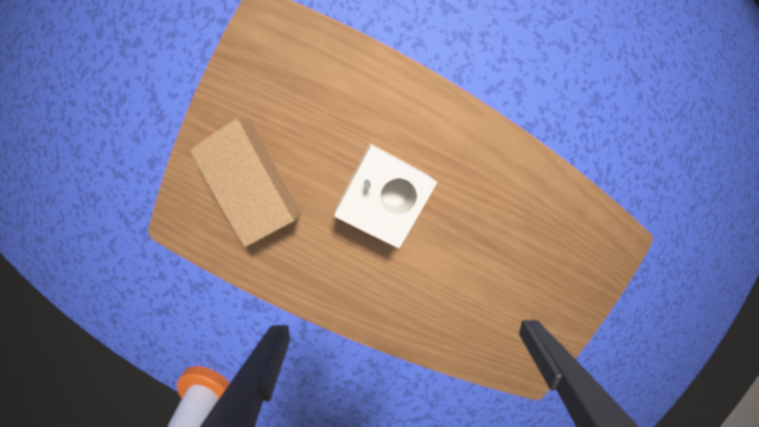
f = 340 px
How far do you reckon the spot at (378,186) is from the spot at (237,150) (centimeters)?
13.8cm.
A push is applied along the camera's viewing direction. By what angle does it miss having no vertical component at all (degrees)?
75°.
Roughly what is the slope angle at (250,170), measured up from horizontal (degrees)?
0°.
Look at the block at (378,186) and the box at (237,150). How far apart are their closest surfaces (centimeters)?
4.1cm.
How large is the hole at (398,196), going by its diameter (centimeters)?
3.4cm.
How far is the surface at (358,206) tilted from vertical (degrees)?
90°.
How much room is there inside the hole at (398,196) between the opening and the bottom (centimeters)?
3.5cm.
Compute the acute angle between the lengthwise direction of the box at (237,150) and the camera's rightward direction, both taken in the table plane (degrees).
63°.
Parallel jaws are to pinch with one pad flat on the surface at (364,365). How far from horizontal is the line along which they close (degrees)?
90°.
